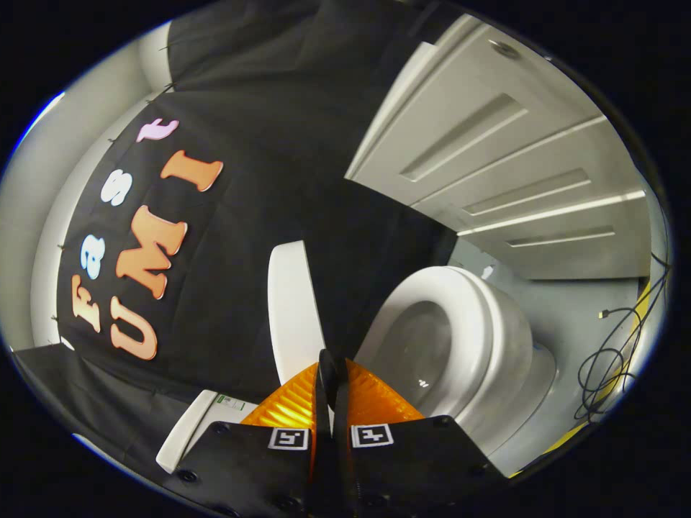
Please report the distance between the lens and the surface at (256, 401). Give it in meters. 0.949 meters
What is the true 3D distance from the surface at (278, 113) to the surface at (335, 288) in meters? 0.981 meters
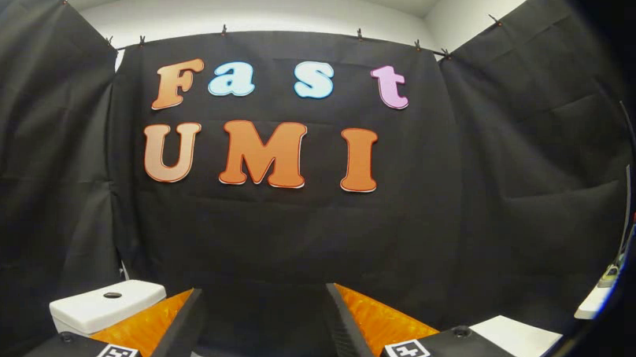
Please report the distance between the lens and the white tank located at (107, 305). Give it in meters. 0.403 meters
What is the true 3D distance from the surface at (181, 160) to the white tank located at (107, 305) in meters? 0.828 meters
